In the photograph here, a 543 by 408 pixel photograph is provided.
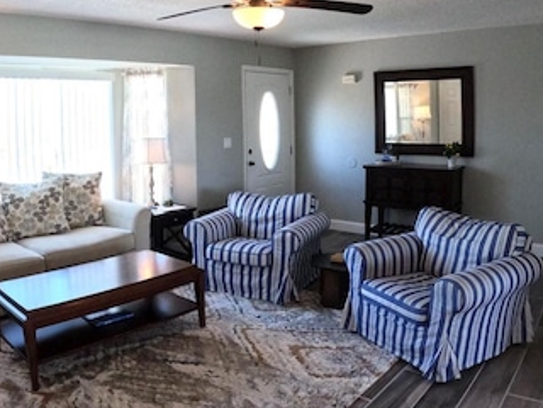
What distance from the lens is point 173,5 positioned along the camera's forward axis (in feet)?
12.9

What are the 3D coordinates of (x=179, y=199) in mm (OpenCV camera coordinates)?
(-1034, -59, 5899)

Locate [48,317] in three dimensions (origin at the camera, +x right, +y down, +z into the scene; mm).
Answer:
(-1279, 637, 3043)

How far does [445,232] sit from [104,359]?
2.41 meters

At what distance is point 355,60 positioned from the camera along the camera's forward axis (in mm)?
6634

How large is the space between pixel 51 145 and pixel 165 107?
1.30 m

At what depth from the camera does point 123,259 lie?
4.03 meters

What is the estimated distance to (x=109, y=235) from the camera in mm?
4614

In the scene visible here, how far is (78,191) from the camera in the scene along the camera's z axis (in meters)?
4.82

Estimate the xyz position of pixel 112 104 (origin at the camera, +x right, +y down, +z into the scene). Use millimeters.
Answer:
(-1720, -1072, 5589)

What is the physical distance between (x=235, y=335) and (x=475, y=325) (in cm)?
149

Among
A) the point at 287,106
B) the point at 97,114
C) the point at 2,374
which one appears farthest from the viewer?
the point at 287,106

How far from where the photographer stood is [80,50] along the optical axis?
4.51m

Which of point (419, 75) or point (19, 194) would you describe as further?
point (419, 75)

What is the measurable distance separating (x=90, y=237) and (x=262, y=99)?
3.03m

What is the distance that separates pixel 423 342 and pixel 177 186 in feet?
10.8

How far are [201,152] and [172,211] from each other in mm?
824

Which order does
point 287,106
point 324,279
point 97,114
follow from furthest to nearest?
point 287,106 > point 97,114 > point 324,279

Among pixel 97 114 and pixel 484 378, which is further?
pixel 97 114

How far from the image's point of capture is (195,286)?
3872 millimetres

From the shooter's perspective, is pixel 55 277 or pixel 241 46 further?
pixel 241 46

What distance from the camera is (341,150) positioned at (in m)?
6.96

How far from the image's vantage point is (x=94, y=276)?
363 cm
